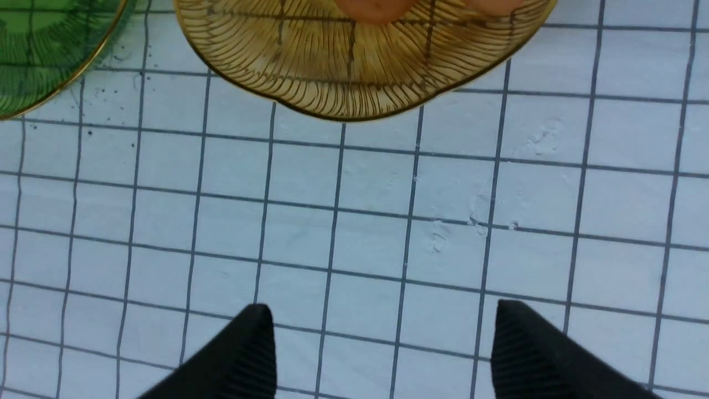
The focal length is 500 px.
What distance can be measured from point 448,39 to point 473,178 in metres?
0.09

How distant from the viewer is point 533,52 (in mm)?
294

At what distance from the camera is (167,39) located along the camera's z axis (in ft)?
1.13

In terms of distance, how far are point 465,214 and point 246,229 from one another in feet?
0.47

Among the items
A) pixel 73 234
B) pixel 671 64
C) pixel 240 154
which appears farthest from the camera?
pixel 73 234

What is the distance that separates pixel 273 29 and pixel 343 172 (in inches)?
4.04

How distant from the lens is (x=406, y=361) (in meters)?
0.31

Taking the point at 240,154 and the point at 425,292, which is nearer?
the point at 425,292

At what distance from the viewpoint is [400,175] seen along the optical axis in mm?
312

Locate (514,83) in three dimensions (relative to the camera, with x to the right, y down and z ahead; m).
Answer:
(0.088, -0.074, 0.296)

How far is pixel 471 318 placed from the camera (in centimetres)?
30.3

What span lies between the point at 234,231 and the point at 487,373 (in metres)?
0.18

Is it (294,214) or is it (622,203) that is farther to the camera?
(294,214)

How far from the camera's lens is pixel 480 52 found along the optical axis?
0.29 m

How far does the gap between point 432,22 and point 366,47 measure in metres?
0.04

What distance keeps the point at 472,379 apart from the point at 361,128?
16.8 centimetres

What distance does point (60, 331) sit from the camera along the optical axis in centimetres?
36.6

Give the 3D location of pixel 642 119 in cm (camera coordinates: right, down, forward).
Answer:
(15.5, -5.0, 28.2)

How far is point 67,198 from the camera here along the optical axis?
36.3cm

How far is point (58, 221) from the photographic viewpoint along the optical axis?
0.36 metres

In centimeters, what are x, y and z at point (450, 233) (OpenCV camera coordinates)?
(5.2, 1.5, 30.5)

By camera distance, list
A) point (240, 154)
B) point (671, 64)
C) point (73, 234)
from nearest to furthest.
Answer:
point (671, 64) → point (240, 154) → point (73, 234)

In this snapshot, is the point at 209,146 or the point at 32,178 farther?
the point at 32,178
